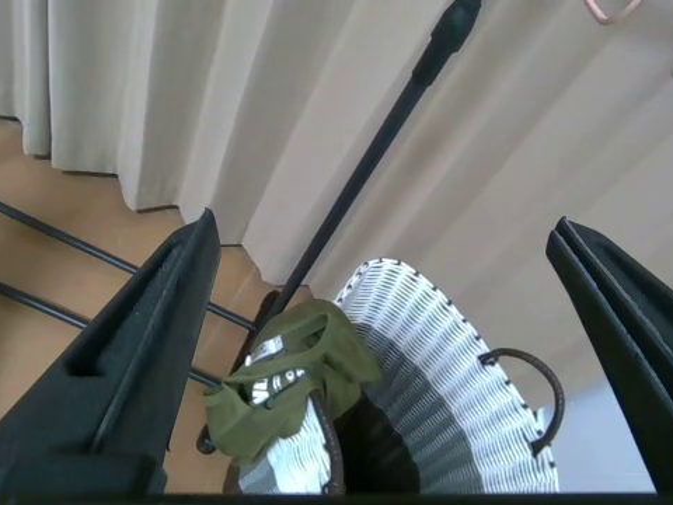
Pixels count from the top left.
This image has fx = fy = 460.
deeper of pixel (502, 417) and pixel (96, 142) ... pixel (96, 142)
pixel (491, 213) z distance from camera (centimeters) ... 94.1
pixel (226, 164) distance from viewpoint (centimeters) ... 98.0
pixel (603, 191) depth (centimeters) ... 82.3
camera range to pixel (143, 122) (centimeters) ... 90.3
pixel (306, 195) depth (from camera) (centimeters) ... 98.6
dist pixel (603, 191) to pixel (143, 122) (centimeters) ... 88.4
